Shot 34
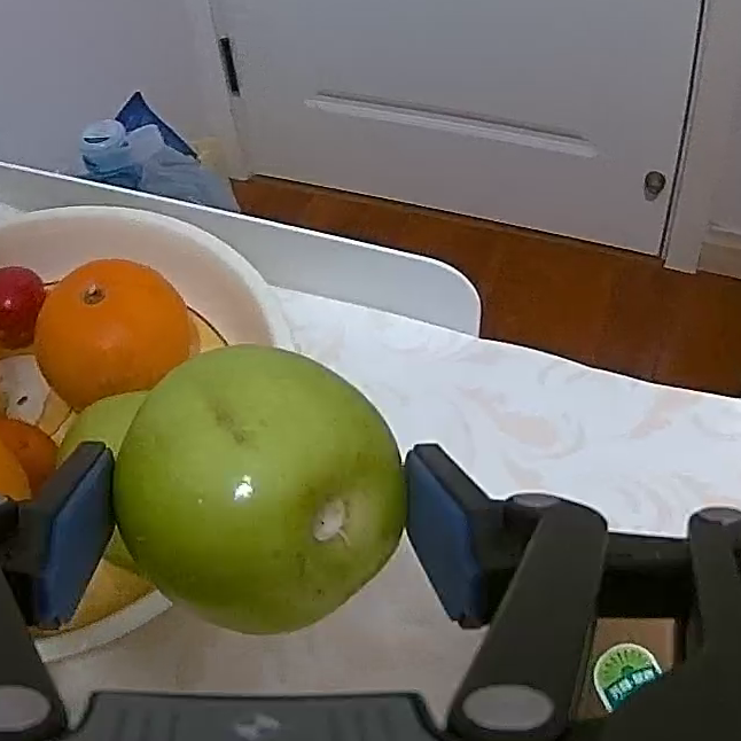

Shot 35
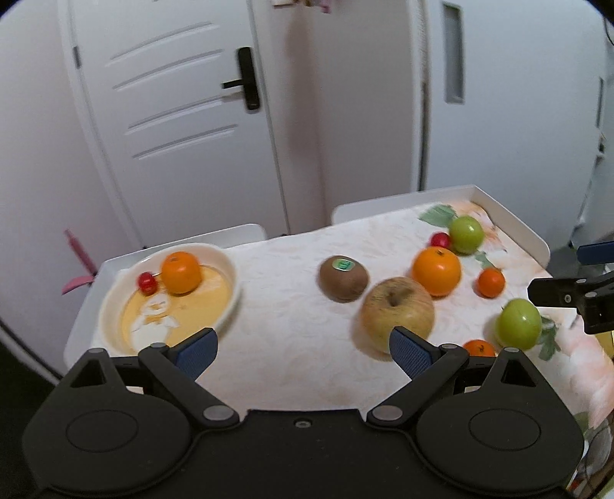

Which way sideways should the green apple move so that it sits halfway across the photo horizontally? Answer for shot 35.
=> Left
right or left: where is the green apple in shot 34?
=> Left
